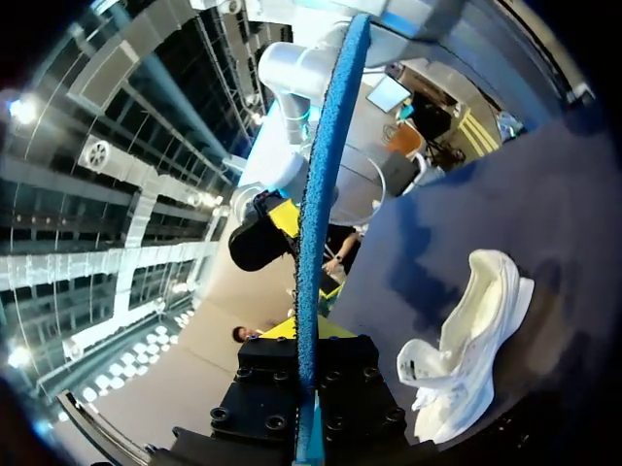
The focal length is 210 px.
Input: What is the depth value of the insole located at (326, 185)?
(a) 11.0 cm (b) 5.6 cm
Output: b
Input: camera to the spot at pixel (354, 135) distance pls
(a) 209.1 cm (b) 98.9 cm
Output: a
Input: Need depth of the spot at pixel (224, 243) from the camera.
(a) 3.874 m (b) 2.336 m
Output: b
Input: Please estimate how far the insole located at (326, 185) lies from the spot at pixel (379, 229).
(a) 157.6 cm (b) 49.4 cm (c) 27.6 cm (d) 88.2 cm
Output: d
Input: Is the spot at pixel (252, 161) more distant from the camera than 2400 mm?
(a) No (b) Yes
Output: a
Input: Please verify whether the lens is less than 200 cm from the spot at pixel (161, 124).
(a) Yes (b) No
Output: b
